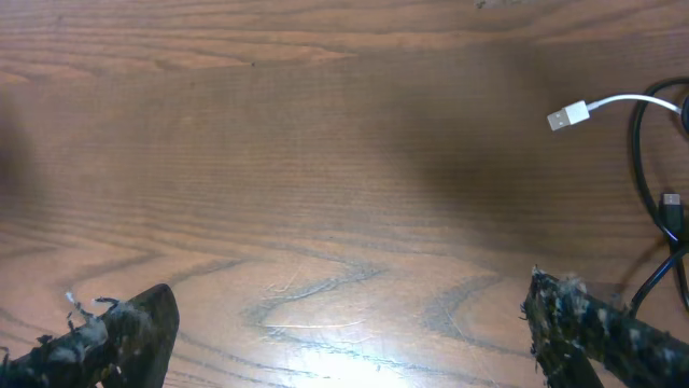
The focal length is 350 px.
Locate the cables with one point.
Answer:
(568, 116)

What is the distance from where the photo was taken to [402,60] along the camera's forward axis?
294 millimetres

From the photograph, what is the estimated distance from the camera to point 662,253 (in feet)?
0.735

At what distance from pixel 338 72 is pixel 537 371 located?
26.8 cm

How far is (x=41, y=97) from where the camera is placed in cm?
37.4

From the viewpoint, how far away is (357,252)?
266 mm

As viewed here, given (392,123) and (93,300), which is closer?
(392,123)

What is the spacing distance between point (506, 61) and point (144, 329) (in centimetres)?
29.5

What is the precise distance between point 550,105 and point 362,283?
0.639ft

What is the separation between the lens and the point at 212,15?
0.349 metres

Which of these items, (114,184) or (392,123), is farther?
(114,184)

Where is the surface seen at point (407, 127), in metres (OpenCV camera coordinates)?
(0.053, -0.052, 0.280)

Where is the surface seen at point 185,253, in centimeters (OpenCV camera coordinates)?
(-13.3, 5.2, 29.7)

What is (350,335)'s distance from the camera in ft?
0.834

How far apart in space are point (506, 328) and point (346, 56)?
24.7 centimetres

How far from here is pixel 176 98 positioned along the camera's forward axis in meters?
0.336

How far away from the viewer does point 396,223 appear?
0.265 metres

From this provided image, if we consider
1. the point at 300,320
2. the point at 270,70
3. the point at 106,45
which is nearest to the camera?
the point at 300,320
